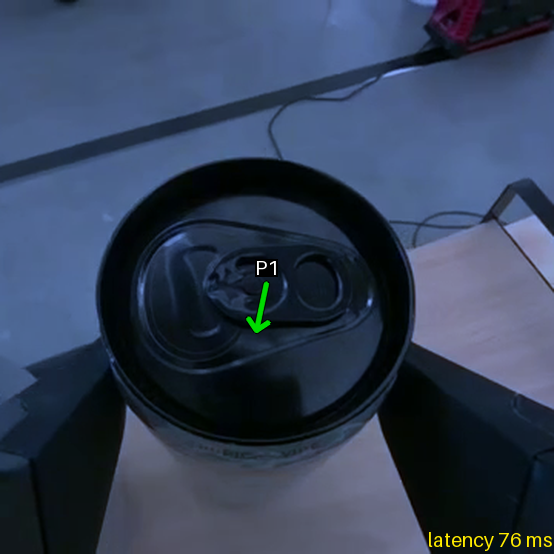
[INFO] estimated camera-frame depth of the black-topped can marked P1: 86 mm.
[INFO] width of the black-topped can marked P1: 56 mm.
